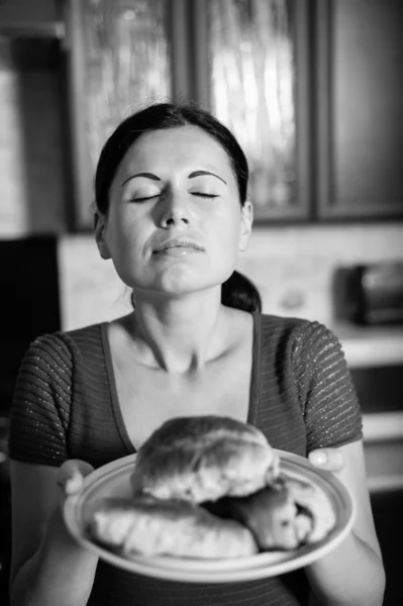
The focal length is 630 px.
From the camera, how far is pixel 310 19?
2533 millimetres

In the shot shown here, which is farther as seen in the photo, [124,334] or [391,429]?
[391,429]

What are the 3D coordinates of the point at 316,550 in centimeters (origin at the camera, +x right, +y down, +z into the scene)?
(10, 21, 53)

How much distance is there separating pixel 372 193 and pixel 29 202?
1529 millimetres

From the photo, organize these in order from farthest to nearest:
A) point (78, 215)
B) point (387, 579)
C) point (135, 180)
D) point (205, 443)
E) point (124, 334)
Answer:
point (78, 215) > point (387, 579) > point (124, 334) > point (135, 180) > point (205, 443)

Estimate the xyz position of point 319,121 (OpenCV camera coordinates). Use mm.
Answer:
(485, -744, 2592)

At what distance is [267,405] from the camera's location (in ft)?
3.14

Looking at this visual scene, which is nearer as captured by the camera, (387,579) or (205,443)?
(205,443)

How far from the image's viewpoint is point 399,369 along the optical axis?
3.01m

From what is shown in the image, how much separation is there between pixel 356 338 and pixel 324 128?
2.87ft

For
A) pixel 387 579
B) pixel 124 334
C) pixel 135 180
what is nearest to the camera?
pixel 135 180

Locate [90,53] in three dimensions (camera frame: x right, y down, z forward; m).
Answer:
(-0.43, -0.97, 2.45)

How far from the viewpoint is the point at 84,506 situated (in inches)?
24.8

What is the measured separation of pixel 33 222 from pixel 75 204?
0.42 meters

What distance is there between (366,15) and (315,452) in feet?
7.87

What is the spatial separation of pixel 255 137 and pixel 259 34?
1.31 feet

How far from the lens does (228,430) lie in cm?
64

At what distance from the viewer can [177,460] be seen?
61 centimetres

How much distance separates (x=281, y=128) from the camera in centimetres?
260

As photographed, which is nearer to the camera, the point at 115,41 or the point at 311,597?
the point at 311,597

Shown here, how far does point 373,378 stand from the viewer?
2.99m

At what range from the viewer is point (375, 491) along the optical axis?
294 centimetres

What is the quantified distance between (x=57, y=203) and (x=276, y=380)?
216 cm
